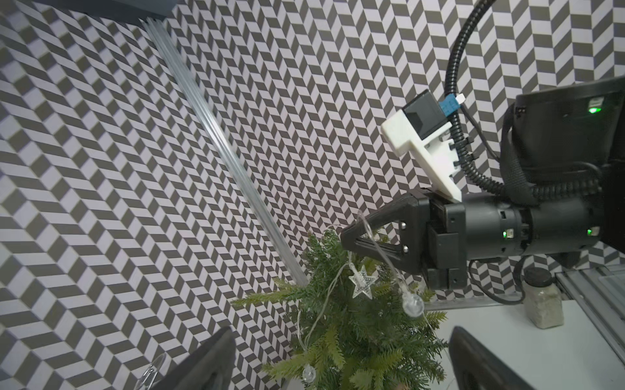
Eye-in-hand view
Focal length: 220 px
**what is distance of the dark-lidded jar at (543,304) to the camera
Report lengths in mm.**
400 millimeters

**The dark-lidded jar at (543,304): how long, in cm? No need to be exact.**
11 centimeters

